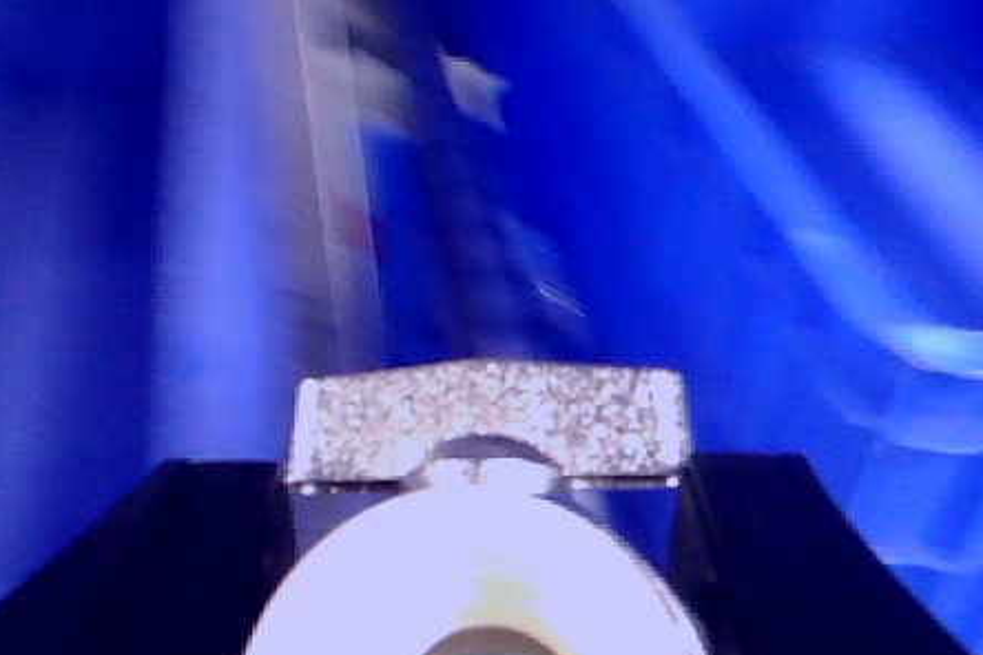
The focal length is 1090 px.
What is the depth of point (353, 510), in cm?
11.3
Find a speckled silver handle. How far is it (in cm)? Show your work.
Position in the image: (490, 417)
Edge pixels: (294, 429), (690, 420)
Size in pixels = √((690 - 294)² + (429 - 420)²) = 396 px
Physical size ≈ 4.2 cm
Depth = focal length × physical size / size in pixels = 1090 × 4.2 / 396 = 11.6 cm
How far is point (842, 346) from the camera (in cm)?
26.0
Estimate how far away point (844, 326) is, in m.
0.257
